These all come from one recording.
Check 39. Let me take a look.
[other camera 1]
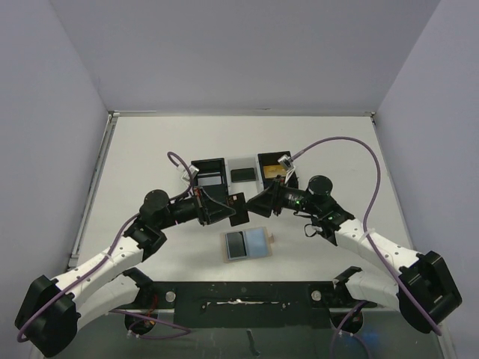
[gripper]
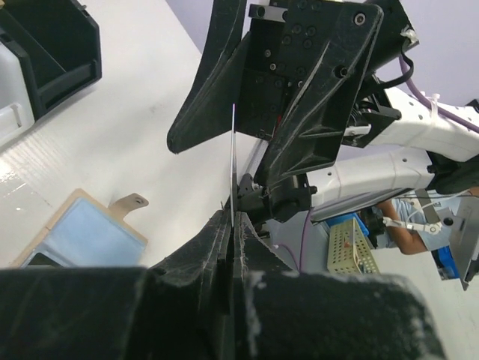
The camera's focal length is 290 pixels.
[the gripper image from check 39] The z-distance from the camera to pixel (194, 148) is 52.5 cm.
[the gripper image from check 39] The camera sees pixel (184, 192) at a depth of 46.1 cm.
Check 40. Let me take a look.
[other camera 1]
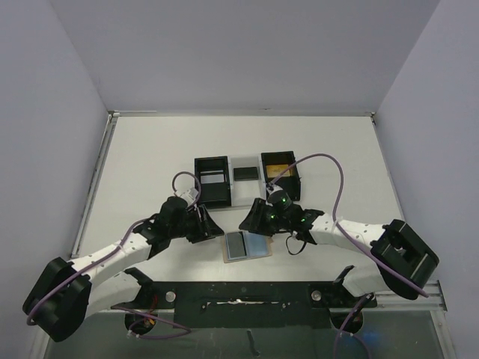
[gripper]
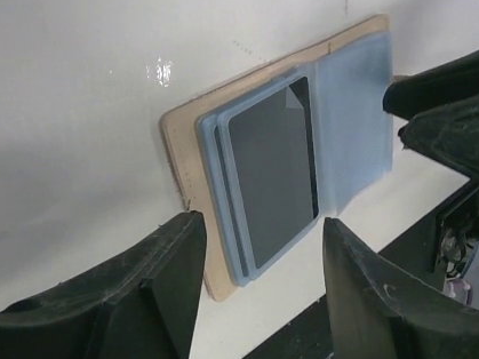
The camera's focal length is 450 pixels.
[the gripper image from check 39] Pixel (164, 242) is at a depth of 39.3 cm.
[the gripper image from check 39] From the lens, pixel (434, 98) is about 36.7 cm away.
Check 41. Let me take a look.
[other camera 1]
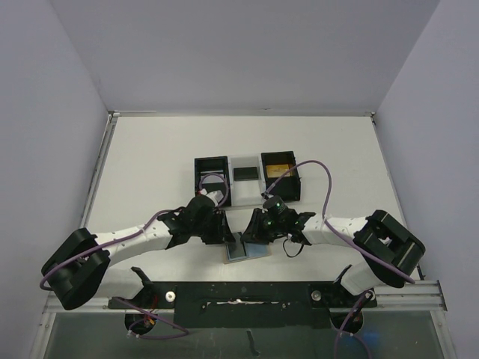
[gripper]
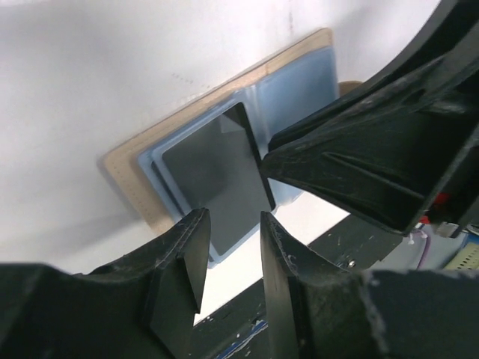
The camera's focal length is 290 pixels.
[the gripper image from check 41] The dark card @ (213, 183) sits 17.1 cm from the camera.
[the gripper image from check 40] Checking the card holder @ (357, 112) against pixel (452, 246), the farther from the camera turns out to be pixel (452, 246).
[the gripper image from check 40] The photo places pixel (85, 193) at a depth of 16.6 cm.
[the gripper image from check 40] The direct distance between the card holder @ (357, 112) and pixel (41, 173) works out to 17.3 cm.
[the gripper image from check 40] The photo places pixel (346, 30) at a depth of 23.7 cm.
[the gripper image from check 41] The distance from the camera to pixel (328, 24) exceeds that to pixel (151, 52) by 5.5 cm.
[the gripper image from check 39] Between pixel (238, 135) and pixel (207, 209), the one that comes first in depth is pixel (207, 209).
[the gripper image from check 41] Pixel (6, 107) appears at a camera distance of 10.8 cm.
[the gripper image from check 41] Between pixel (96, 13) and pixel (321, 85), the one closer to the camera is pixel (96, 13).
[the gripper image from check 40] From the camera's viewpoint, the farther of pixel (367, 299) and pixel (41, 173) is pixel (41, 173).
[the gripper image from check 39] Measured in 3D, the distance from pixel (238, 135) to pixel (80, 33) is 41.0 cm.
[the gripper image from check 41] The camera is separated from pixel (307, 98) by 19.1 cm.
